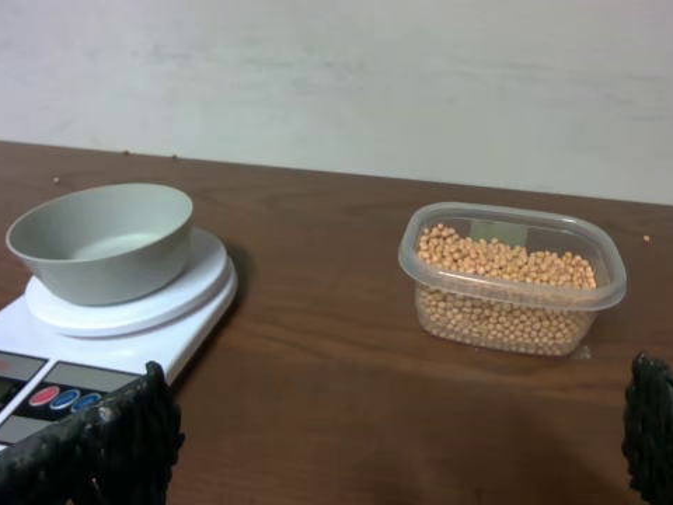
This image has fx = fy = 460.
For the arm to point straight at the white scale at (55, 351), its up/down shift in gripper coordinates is 11.2 centimetres down.
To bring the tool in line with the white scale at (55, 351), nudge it left.
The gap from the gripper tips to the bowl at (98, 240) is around 36.9 centimetres.
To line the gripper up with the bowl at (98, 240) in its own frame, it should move 24.3 centimetres left and 7.6 centimetres down.
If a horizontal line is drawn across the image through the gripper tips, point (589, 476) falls below it.
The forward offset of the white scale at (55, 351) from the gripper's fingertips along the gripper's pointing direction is 16.8 centimetres.
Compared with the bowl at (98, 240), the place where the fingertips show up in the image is lower.
